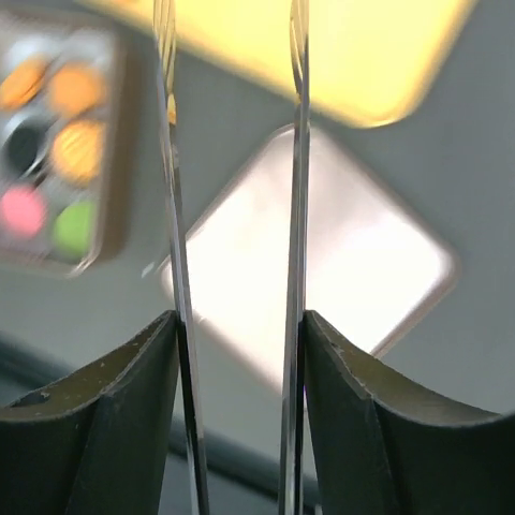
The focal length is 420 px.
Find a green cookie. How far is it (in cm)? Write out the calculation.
Location: (73, 225)
Edges: (68, 255), (78, 202)
Size in pixels = √((78 − 68)² + (255 − 202)²) = 54 px
Real size ≈ 4.5 cm
Depth = focal length × real size ÷ size in pixels = 420 × 4.5 ÷ 54 = 35.0 cm
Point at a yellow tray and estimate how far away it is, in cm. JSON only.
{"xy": [378, 50], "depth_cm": 32.4}
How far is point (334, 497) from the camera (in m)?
0.094
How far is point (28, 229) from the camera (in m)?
0.364
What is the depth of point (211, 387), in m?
0.382
